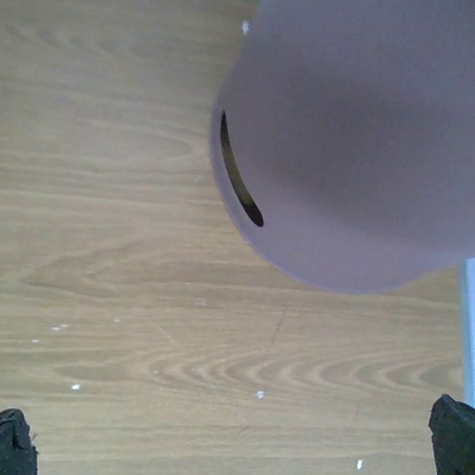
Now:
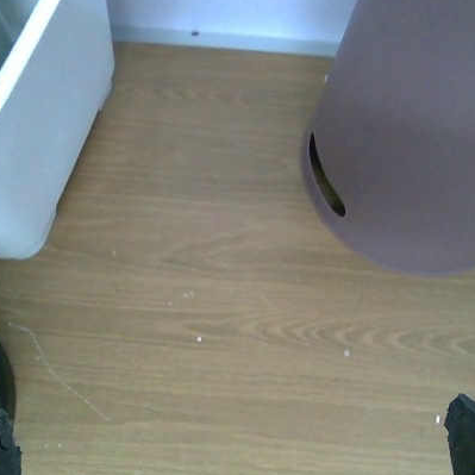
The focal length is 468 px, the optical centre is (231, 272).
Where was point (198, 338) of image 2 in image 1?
[74, 386]
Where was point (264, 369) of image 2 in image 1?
[160, 421]
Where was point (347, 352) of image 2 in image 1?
[260, 393]
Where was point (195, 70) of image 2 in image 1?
[66, 1]
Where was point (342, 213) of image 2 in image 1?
[257, 219]
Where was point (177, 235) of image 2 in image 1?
[43, 245]
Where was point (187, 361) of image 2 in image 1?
[60, 417]
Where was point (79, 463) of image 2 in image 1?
out of view
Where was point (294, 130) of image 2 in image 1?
[202, 97]
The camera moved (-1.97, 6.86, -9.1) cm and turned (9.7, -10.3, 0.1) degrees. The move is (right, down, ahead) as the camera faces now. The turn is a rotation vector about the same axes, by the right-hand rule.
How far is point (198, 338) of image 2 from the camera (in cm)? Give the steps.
In image 1: (74, 386)
Lens distortion: small
With the camera's turn undone = (74, 386) rotated by (-9.7, 10.3, -0.1) degrees = (157, 468)
Shift in y = 468 - 338 = 130 px
Pixels from centre = 468 - 272 = 196 px
Depth = (focal length * move down - pixels from centre * move ahead) / shift = (468 * 6.86 - 196 * (-9.1)) / 130 = (3210.48 - (-1783.6)) / 130 = 4994.08 / 130 = 38.4 cm
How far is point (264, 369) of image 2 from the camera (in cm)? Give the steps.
In image 1: (160, 421)
Lens distortion: small
With the camera's turn undone = (160, 421) rotated by (-9.7, 10.3, -0.1) degrees = (243, 512)
Shift in y = 512 - 369 = 143 px
Pixels from centre = 512 - 272 = 240 px
Depth = (focal length * move down - pixels from centre * move ahead) / shift = (468 * 6.86 - 240 * (-9.1)) / 143 = (3210.48 - (-2184)) / 143 = 5394.48 / 143 = 37.7 cm
